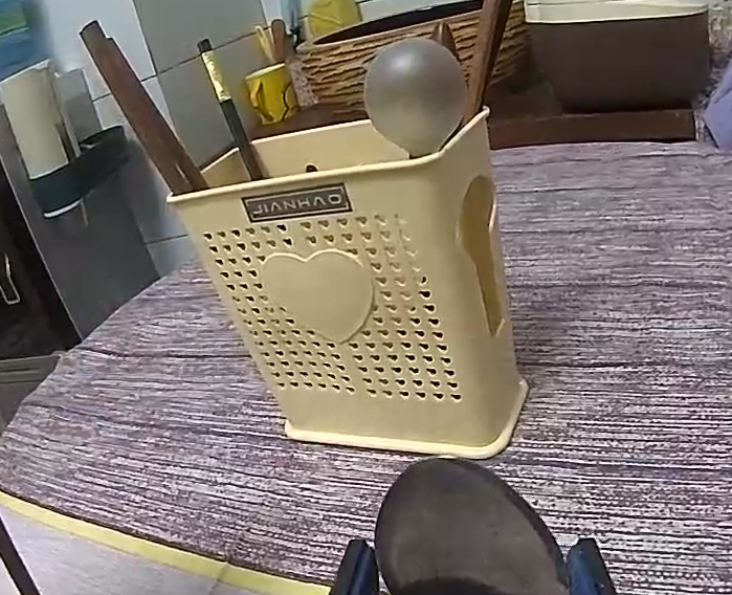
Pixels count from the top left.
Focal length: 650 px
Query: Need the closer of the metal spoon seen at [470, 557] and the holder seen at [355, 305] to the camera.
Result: The metal spoon, by the look of it.
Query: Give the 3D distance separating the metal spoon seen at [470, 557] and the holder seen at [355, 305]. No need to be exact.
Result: I'd say 0.17 meters.
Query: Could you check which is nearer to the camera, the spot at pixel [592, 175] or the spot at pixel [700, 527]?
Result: The spot at pixel [700, 527], I think.
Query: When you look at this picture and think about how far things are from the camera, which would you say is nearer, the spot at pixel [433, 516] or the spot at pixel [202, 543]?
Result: The spot at pixel [433, 516], it seems.
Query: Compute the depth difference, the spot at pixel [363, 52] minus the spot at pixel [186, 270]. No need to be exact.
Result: Something like 0.21 meters.
